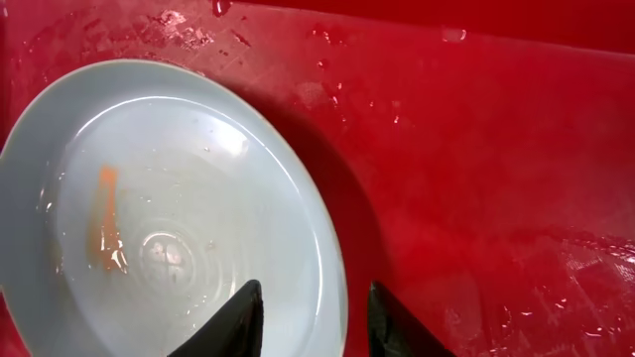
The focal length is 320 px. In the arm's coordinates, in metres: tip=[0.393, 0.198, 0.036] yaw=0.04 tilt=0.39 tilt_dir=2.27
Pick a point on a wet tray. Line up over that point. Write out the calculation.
Wet tray: at (476, 148)
Where the gripper would land: (337, 250)
Gap right in the image ~ 0.050 m
Gap up in the image ~ 0.042 m
Image right, in the arm's axes = (cos(yaw), sin(yaw)) = (cos(0.04), sin(0.04)) = (0.999, 0.040)
Image up, in the arm's axes = (-sin(yaw), cos(yaw)) = (-0.040, 0.999)
Move = gap right * image right + gap up * image up = 0.050 * (0.999, 0.040) + 0.042 * (-0.040, 0.999) = (0.048, 0.044) m
Target = tip + move = (0.393, 0.198) + (0.048, 0.044) = (0.441, 0.242) m
Length of the move = sqrt(0.048**2 + 0.044**2) = 0.065 m
Already lined up (within 0.02 m)? 0.065 >= 0.02, so no
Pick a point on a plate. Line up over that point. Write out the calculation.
Plate: at (170, 218)
Where the gripper would land: (337, 250)
Gap right in the image ~ -0.082 m
Gap up in the image ~ 0.007 m
Image right, in the arm's axes = (cos(yaw), sin(yaw)) = (cos(0.04), sin(0.04)) = (0.999, 0.040)
Image up, in the arm's axes = (-sin(yaw), cos(yaw)) = (-0.040, 0.999)
Move = gap right * image right + gap up * image up = -0.082 * (0.999, 0.040) + 0.007 * (-0.040, 0.999) = (-0.082, 0.004) m
Target = tip + move = (0.393, 0.198) + (-0.082, 0.004) = (0.311, 0.202) m
Length of the move = sqrt((-0.082)**2 + 0.004**2) = 0.082 m
Already lined up (within 0.02 m)? 0.082 >= 0.02, so no
